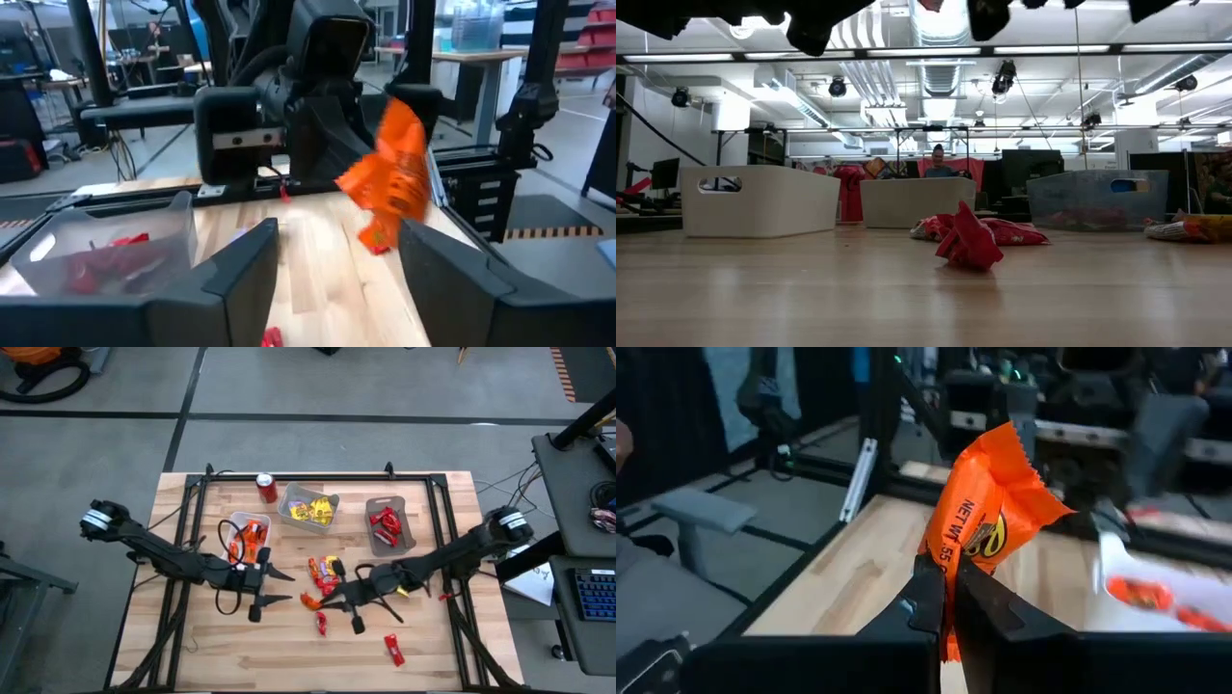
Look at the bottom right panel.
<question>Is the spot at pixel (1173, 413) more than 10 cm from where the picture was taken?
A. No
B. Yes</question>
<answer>B</answer>
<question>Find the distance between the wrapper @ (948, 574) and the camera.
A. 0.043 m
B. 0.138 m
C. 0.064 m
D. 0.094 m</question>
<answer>D</answer>
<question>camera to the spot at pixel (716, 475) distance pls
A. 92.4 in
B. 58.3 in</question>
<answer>A</answer>
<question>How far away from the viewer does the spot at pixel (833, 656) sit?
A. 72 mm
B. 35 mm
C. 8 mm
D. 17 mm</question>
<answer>B</answer>
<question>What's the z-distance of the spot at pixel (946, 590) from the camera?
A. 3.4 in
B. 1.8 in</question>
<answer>A</answer>
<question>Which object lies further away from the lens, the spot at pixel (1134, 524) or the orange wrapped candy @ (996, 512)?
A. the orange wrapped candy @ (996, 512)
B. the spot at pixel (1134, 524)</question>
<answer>B</answer>
